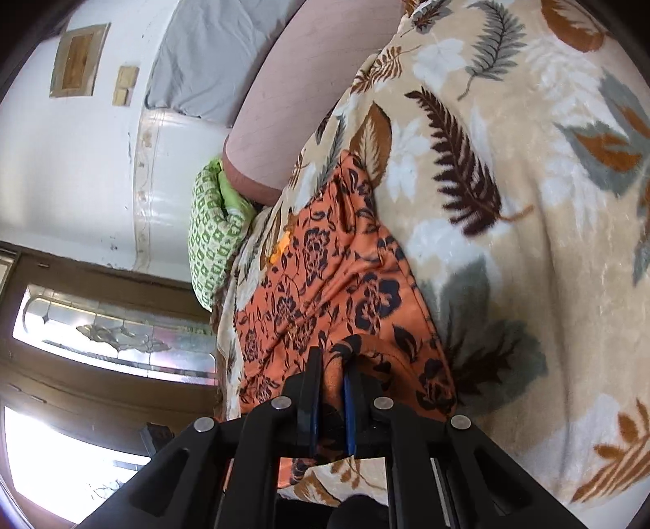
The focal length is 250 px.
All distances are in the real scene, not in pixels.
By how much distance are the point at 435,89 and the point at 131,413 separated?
1.501m

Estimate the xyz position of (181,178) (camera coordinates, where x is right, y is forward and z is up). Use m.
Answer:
(-0.657, 0.979, 0.406)

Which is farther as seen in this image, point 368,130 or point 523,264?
point 368,130

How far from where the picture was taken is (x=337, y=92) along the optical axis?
0.511 m

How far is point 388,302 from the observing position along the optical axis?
0.695 ft

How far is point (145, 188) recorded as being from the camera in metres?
0.967

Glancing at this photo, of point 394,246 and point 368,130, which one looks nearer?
point 394,246

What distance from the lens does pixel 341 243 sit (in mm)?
286

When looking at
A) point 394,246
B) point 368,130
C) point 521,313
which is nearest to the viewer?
point 521,313

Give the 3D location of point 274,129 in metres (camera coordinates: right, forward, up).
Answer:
(-0.134, 0.601, 0.365)

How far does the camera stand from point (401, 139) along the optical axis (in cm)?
27.2

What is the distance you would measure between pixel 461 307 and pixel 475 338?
2.5 cm

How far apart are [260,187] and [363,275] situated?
23.33 inches

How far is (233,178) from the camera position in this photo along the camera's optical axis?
0.742 m

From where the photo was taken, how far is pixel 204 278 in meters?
0.901

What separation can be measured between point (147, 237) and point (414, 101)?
1501 millimetres

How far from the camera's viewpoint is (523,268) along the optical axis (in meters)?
0.126

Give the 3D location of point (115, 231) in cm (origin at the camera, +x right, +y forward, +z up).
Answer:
(-124.3, 111.1, 22.7)

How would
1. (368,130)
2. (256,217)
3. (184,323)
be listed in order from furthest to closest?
(184,323)
(256,217)
(368,130)

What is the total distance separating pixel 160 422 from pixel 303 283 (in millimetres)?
1162

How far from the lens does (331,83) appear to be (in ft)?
1.625

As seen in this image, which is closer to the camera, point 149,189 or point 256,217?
point 256,217

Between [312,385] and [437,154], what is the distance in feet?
0.770
